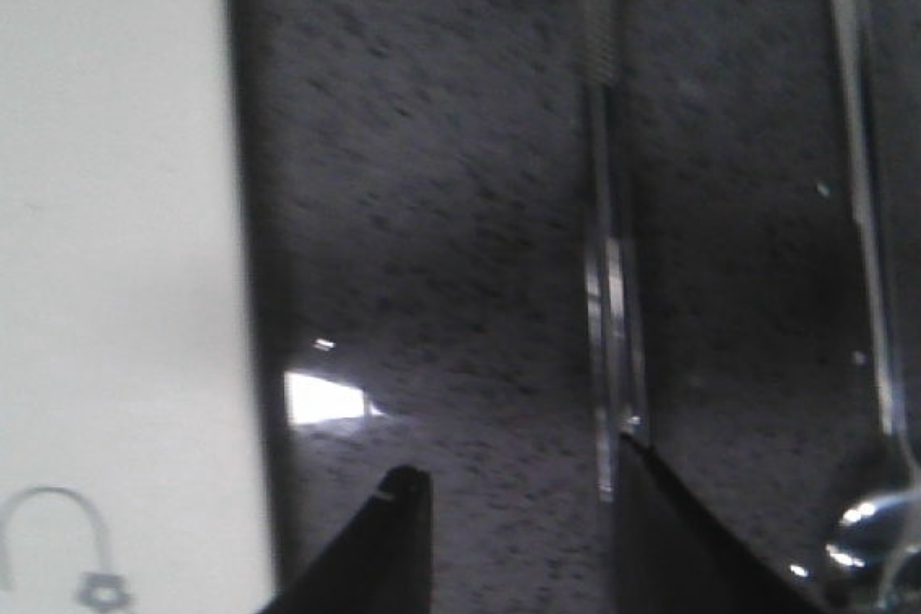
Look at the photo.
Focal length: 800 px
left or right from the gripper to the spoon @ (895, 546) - Right.
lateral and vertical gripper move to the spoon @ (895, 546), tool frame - 9.1 cm right and 5.5 cm down.
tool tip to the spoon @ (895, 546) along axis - 6.8 cm.
